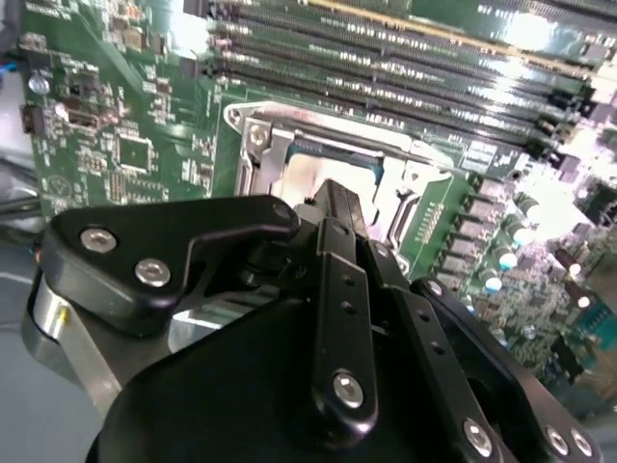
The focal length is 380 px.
Please report the distance between the lens and the cpu at pixel [307, 177]. A rough figure will do.
17 cm or so.
Distance between the cpu at pixel [307, 177] and pixel [24, 301] please
A rough figure will do.
Best guess: 17 cm.
Estimate the camera's range to pixel [595, 375]. A rough figure will do.
It's about 19 cm away.
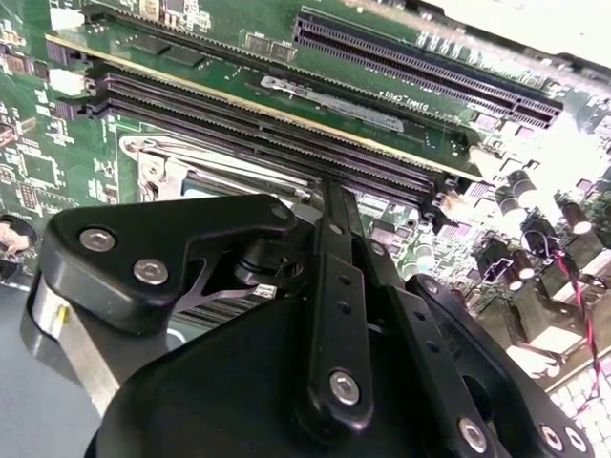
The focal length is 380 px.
Please report the distance between the lens and the socket at pixel [167, 162]. A rough figure will do.
16 cm or so.
Distance between pixel [378, 369] and the socket at pixel [167, 162] please
A rough figure will do.
Best guess: 12 cm.
Estimate the camera's range to pixel [502, 286]. A rough figure will do.
It's about 18 cm away.
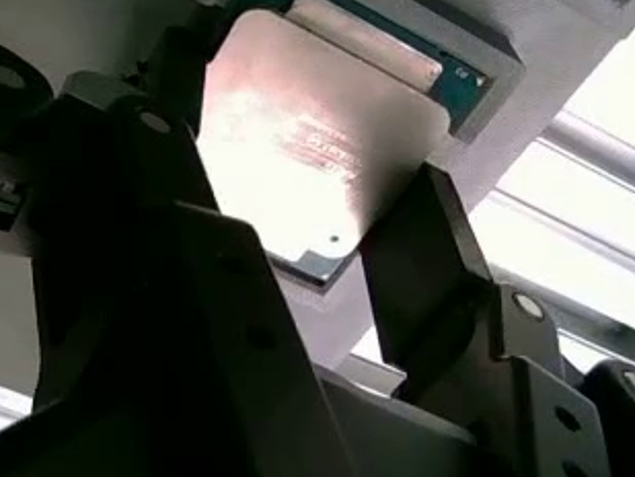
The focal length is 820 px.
Please report the distance between the lens and the cpu at pixel [309, 130]. A rough figure will do.
14 cm or so.
Distance between pixel [633, 95] and the cpu at pixel [309, 130] please
A rough figure will do.
Best guess: 7 cm.
Estimate the camera's range to pixel [247, 173]. A rough figure will do.
It's about 15 cm away.
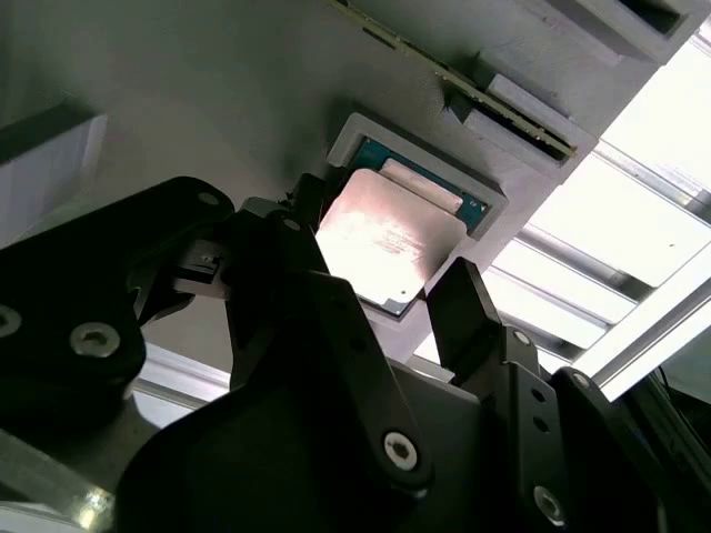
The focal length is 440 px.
Please report the distance between the lens and pixel [501, 253]. A rough figure will do.
17 cm or so.
Distance between pixel [501, 253] and pixel [462, 99] please
A rough figure will do.
Best guess: 7 cm.
Estimate the camera's range to the cpu at pixel [383, 233]. A rough figure will do.
It's about 14 cm away.
